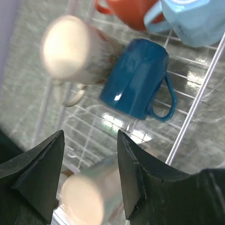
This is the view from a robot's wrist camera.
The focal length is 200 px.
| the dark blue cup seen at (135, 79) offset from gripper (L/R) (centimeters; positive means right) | 5.9 |
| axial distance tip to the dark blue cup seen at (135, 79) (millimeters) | 132 |
